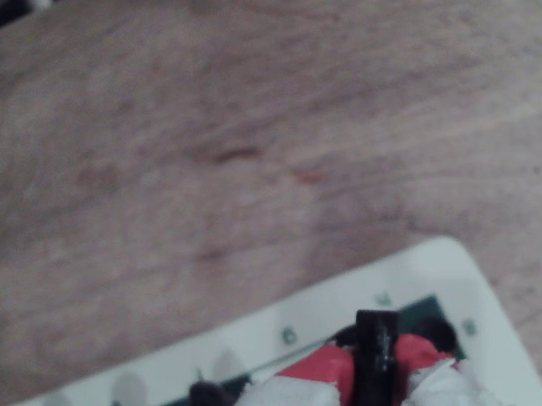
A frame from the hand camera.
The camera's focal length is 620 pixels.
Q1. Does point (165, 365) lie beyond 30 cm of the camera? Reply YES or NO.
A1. NO.

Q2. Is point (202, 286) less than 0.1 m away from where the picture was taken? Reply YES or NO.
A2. NO.

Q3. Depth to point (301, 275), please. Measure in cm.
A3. The depth is 24.2 cm.

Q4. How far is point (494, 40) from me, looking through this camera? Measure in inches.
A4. I'd estimate 11.4 in.

